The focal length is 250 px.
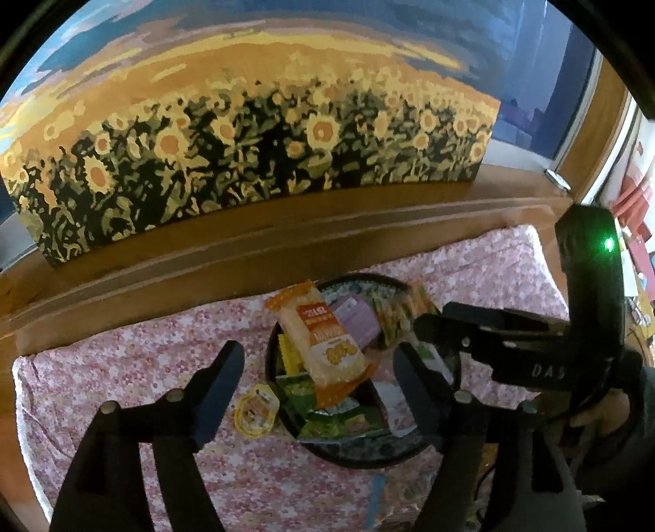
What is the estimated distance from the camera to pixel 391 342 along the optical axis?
0.667 ft

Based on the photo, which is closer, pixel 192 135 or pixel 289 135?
pixel 192 135

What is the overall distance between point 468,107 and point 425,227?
0.142 m

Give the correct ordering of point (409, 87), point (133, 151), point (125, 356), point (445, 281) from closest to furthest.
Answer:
point (133, 151) < point (409, 87) < point (125, 356) < point (445, 281)

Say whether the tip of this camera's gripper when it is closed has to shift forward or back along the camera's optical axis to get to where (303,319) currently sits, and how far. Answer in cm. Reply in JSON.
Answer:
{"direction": "forward", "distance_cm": 4.7}

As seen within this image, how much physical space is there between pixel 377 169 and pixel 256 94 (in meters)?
0.127

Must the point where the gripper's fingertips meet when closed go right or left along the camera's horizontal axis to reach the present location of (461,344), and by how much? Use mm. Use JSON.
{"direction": "right", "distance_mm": 88}

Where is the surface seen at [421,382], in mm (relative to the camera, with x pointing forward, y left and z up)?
(80, -38, -38)

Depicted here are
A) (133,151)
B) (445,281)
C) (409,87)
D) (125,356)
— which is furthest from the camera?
(445,281)

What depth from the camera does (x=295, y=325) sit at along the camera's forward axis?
17.5 centimetres

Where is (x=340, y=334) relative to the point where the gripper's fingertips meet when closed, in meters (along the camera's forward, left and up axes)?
(0.045, -0.017, -0.005)

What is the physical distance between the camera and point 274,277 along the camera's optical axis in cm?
20.9

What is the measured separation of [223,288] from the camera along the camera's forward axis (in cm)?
19.6

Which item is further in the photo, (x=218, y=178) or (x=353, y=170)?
(x=353, y=170)

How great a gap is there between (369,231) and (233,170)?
122 millimetres

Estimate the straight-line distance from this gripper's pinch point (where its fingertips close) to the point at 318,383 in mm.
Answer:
39

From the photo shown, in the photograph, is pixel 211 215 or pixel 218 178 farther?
pixel 211 215

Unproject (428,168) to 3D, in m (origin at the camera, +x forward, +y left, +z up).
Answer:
(0.226, -0.117, 0.116)

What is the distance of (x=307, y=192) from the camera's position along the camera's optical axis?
0.676 feet

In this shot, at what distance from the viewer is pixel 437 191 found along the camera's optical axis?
0.786ft

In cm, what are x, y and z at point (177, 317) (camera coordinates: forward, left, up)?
(19.0, 12.0, -3.3)

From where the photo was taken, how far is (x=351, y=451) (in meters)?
0.162

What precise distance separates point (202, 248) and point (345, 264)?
0.126 m

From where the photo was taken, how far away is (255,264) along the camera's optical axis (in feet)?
0.621

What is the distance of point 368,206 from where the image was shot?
8.34 inches

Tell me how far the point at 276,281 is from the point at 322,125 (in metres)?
0.134

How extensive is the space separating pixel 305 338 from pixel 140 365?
15.4 centimetres
